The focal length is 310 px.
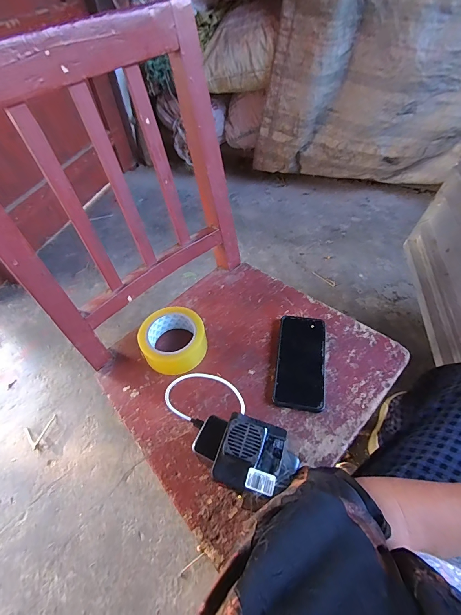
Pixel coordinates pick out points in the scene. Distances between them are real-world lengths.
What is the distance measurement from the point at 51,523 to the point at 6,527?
11.2 cm

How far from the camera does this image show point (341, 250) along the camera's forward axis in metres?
1.39

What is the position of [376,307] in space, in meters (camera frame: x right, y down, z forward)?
(0.553, 0.000, 1.171)

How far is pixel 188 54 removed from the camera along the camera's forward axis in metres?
0.41

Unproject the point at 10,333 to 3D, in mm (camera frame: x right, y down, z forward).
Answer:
(-827, 99, 1166)

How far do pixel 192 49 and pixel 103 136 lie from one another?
0.17 metres

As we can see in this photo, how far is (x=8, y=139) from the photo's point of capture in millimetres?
332

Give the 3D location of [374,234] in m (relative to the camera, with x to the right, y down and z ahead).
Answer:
(0.670, -0.337, 1.438)

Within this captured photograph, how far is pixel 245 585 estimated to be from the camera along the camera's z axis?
170 millimetres

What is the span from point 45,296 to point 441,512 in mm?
517

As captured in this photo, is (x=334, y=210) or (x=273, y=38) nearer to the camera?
(x=273, y=38)

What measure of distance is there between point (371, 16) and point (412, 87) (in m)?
0.28

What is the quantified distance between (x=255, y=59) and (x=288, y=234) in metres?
0.72

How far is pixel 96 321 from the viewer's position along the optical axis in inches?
19.09

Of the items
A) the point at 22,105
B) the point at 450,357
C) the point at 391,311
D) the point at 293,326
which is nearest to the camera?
the point at 22,105

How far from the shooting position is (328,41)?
3.697 feet

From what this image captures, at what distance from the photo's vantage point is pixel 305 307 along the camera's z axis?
585mm

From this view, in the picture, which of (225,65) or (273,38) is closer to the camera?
(273,38)

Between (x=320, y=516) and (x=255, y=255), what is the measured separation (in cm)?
118.8

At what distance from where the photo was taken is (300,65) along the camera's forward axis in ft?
3.98

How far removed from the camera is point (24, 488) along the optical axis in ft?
2.75

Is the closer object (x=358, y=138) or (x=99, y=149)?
(x=99, y=149)

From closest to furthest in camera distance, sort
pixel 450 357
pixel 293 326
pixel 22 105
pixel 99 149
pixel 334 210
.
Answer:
pixel 22 105 < pixel 99 149 < pixel 293 326 < pixel 450 357 < pixel 334 210
